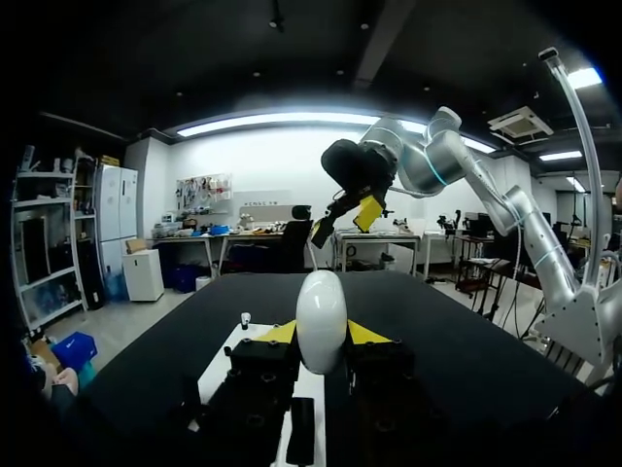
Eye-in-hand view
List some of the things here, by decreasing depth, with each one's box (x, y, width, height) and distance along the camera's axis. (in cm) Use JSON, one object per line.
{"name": "tool pegboard", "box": [175, 173, 57, 41], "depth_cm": 292.3}
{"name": "blue plastic bin", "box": [210, 225, 19, 10], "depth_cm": 261.8}
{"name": "black office chair", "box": [270, 205, 43, 68], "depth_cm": 215.0}
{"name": "white board", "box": [198, 323, 129, 144], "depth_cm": 20.5}

